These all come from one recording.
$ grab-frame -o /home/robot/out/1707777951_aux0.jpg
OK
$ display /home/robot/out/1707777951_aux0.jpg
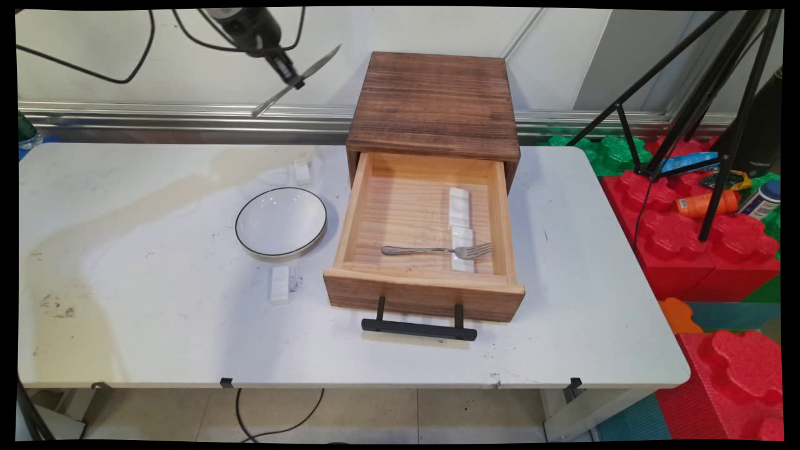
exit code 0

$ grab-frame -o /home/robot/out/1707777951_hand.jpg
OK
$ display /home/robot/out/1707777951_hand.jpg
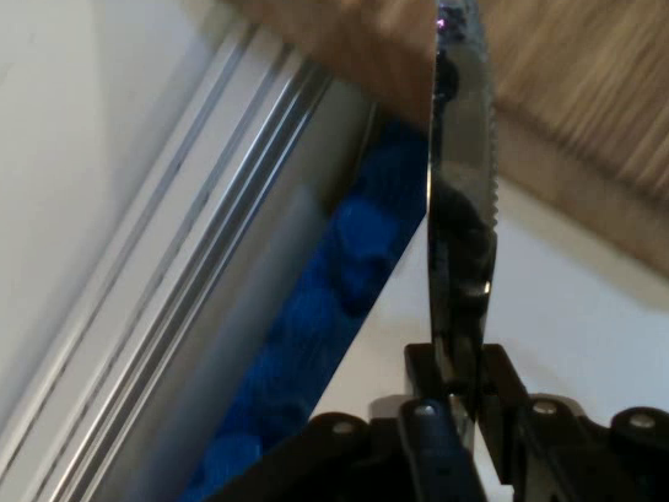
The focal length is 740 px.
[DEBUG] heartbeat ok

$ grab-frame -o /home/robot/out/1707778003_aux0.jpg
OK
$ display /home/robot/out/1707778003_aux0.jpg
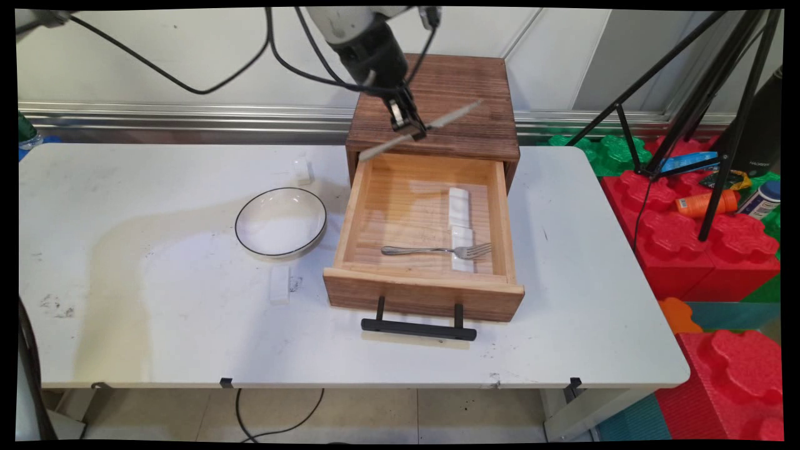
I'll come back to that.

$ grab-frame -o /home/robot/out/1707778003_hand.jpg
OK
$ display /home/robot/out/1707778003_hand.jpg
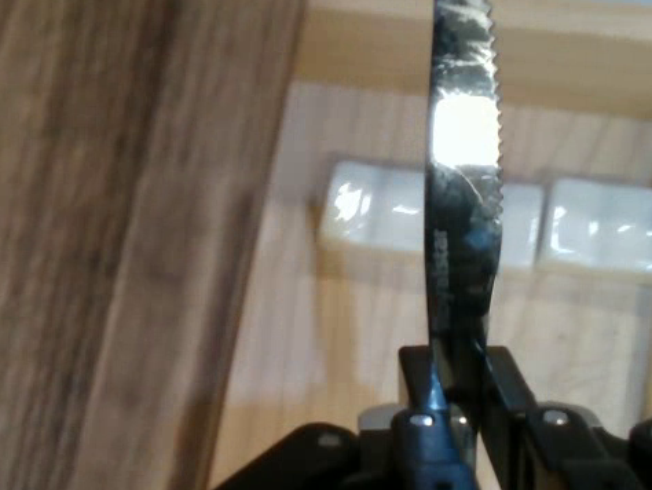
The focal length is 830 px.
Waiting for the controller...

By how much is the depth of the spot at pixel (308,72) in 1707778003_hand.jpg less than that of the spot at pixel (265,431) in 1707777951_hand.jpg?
22.9 cm
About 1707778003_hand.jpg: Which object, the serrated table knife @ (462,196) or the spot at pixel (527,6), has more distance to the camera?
the spot at pixel (527,6)
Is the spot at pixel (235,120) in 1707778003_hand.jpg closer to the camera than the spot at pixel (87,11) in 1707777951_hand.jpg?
yes
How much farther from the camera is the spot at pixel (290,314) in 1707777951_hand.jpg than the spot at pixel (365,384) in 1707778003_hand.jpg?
25.6 cm
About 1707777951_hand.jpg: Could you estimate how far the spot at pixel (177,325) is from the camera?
51.2 cm
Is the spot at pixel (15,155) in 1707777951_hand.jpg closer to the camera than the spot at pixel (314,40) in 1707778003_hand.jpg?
no
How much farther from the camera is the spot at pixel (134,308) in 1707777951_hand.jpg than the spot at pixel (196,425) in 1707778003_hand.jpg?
17.7 cm
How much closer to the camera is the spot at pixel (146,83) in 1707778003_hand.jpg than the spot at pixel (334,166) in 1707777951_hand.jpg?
30.9 cm
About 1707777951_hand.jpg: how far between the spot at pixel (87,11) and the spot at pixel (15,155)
10.3 cm
